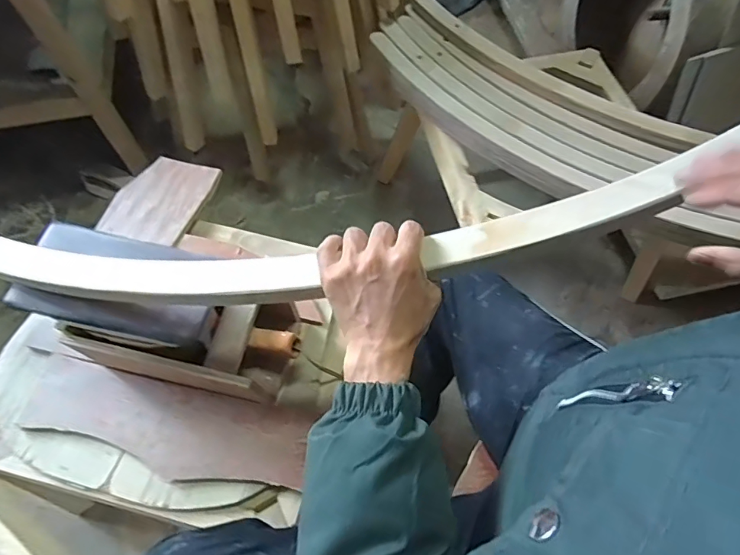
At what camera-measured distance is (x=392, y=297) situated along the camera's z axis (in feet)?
1.22

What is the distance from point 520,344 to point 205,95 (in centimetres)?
101.1

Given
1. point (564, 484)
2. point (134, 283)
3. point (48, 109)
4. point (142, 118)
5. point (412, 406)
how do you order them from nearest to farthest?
point (564, 484) < point (412, 406) < point (134, 283) < point (48, 109) < point (142, 118)

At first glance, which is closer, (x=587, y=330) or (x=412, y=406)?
(x=412, y=406)

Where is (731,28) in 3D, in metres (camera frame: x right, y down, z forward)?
(0.790, -0.544, 0.921)

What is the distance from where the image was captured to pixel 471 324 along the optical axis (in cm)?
63.6

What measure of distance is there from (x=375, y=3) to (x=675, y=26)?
0.66 metres

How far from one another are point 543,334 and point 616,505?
459mm

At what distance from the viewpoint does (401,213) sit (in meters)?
1.30

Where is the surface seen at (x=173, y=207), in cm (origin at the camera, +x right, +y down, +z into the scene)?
(-34.4, -12.3, 81.1)

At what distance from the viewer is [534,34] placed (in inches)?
61.02

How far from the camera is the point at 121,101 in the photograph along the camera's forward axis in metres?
1.26

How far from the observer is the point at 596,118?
0.84 meters

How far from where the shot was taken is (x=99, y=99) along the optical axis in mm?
1104

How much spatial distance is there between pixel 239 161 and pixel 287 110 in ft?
0.79

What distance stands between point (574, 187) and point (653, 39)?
2.481ft

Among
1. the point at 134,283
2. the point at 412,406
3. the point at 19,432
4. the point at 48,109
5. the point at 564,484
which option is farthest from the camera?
the point at 48,109

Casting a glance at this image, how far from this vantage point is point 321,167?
1379 millimetres

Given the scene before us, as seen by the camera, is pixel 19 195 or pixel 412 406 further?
pixel 19 195

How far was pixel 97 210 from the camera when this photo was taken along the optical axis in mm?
1315

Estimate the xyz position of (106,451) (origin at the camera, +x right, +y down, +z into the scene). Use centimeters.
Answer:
(-35.8, 23.7, 63.6)

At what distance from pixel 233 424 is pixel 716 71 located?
1258 millimetres
